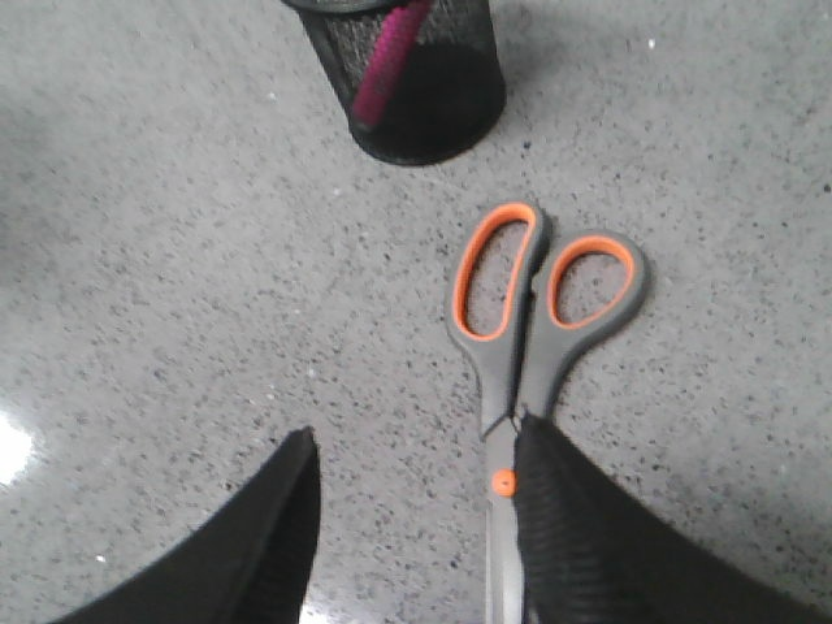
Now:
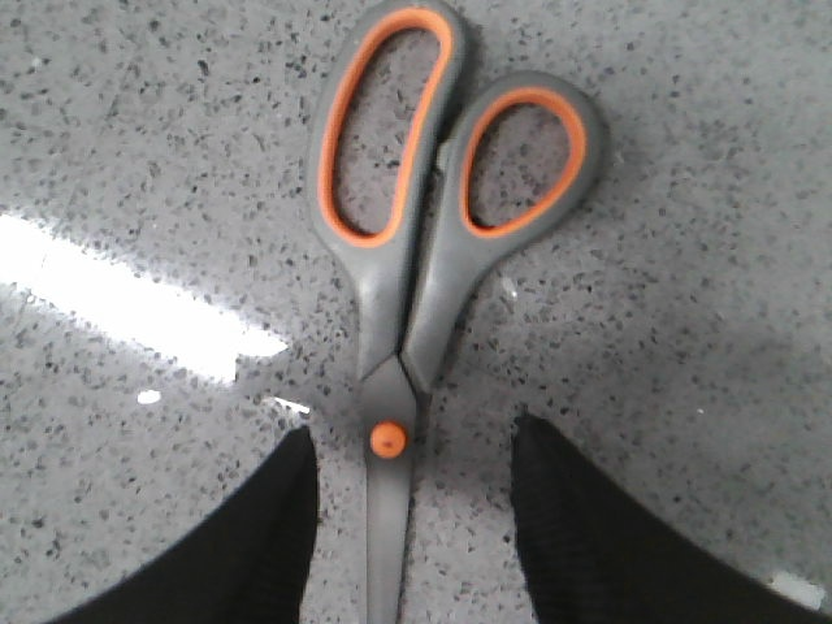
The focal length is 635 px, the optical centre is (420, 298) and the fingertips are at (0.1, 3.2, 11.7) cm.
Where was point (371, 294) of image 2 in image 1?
[488, 371]
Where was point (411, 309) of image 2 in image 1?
[518, 382]
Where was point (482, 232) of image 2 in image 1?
[565, 325]
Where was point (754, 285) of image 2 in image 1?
[803, 360]
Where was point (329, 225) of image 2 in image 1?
[460, 330]
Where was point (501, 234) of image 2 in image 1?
[579, 326]
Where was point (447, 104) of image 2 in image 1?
[536, 255]
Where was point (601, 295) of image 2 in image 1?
[672, 374]
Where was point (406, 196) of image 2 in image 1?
[510, 306]
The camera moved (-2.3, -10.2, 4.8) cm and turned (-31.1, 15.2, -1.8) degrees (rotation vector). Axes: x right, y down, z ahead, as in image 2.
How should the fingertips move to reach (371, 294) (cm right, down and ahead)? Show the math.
In image 1: (488, 371)
Lens distortion: small
Without the rotation = (488, 371) rotated by (31.1, -15.2, 1.8) degrees = (316, 4)
Parallax in y = 4 - 294 = -290 px
Pixels from centre = 4 - 298 = -294 px
Depth = (focal length · move down - pixels from centre · move ahead) / parallax = (635 · (-10.2) - (-294) · 4.8) / (-290) = (-6477 - (-1411.2)) / (-290) = -5065.8 / (-290) = 17.5 cm
Right of the camera = (x - centre x) · depth / focal length = (371 - 420) · 17.5 / 635 = -1.4 cm
Down from the camera = (y - centre y) · depth / focal length = (294 - 298) · 17.5 / 635 = -0.1 cm
From the fingertips = (right, down, depth) - fingertips = (-1.4, -0.1, 17.5) - (0.1, 3.2, 11.7) = (-1.5, -3.3, 5.8) cm
Would closing now pinch that exact spot? no
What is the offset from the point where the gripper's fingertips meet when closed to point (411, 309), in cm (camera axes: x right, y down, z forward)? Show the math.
In image 1: (518, 382)
Lens distortion: small
Without the rotation = (518, 382) rotated by (31.1, -15.2, 1.8) degrees = (348, 20)
Parallax in y = 20 - 309 = -289 px
Pixels from centre = 20 - 298 = -278 px
Depth = (focal length · move down - pixels from centre · move ahead) / parallax = (635 · (-10.2) - (-278) · 4.8) / (-289) = (-6477 - (-1334.4)) / (-289) = -5142.6 / (-289) = 17.8 cm
Right of the camera = (x - centre x) · depth / focal length = (411 - 420) · 17.8 / 635 = -0.3 cm
Down from the camera = (y - centre y) · depth / focal length = (309 - 298) · 17.8 / 635 = 0.3 cm
From the fingertips = (right, down, depth) - fingertips = (-0.3, 0.3, 17.8) - (0.1, 3.2, 11.7) = (-0.4, -2.9, 6.1) cm
Would closing now pinch that exact spot? no
